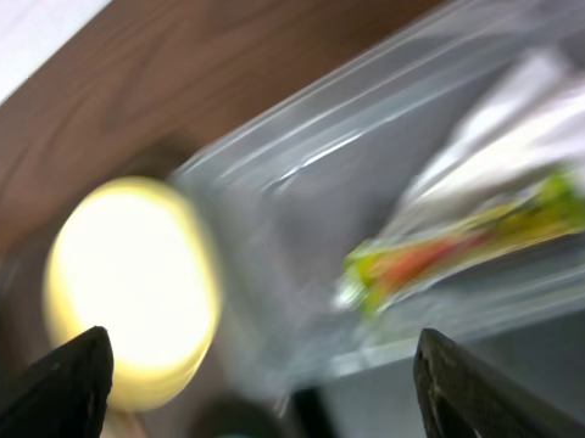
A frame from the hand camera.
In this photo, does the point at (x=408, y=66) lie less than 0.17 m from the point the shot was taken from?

no

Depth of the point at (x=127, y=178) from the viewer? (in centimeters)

approx. 35.7 cm

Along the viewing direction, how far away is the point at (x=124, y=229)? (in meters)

approx. 0.356 m

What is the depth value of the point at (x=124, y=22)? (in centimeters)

approx. 35.8 cm

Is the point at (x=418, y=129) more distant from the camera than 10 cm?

yes

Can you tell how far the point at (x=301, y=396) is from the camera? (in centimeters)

approx. 30.3 cm

